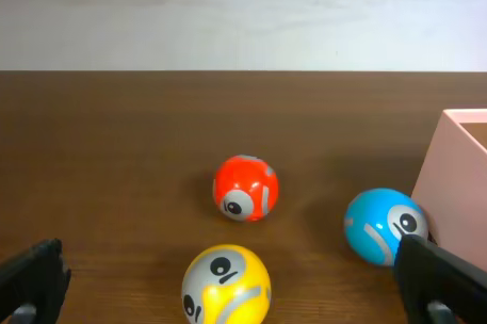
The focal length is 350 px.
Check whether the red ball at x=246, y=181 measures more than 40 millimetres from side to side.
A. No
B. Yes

B.

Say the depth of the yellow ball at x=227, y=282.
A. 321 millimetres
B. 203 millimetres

B.

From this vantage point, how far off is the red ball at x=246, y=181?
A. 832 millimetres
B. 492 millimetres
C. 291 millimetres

C.

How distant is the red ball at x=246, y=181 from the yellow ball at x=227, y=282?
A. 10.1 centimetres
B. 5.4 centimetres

A.

